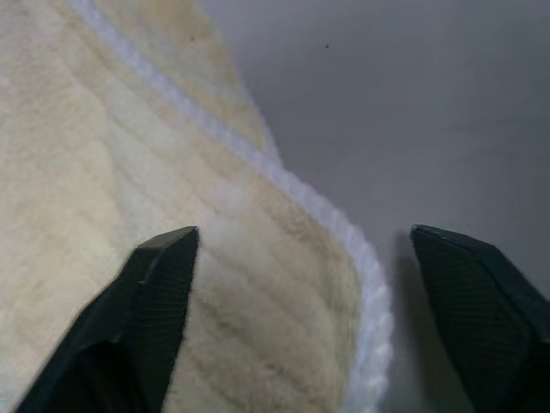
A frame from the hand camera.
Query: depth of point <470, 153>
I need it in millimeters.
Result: 113 mm.
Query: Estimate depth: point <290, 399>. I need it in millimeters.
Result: 81 mm.
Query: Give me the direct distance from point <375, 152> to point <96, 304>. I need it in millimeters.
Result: 99 mm.
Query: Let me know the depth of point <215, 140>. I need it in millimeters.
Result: 115 mm.
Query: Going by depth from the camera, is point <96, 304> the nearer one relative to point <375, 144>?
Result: Yep.
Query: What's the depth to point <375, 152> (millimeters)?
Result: 122 mm.
